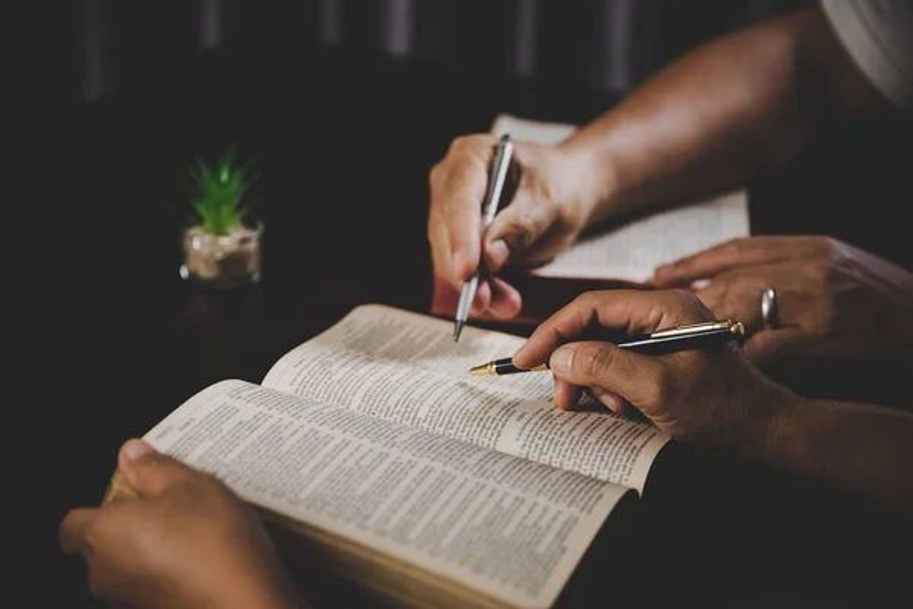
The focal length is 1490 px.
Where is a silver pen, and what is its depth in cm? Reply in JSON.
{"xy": [486, 220], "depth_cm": 83.8}
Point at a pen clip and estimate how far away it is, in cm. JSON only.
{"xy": [700, 329], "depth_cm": 68.7}
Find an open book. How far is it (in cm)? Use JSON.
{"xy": [612, 242], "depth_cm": 91.4}
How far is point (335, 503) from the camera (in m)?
0.624
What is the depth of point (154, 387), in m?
0.735
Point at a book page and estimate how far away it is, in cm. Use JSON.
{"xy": [461, 399], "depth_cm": 70.9}
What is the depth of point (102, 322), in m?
0.791
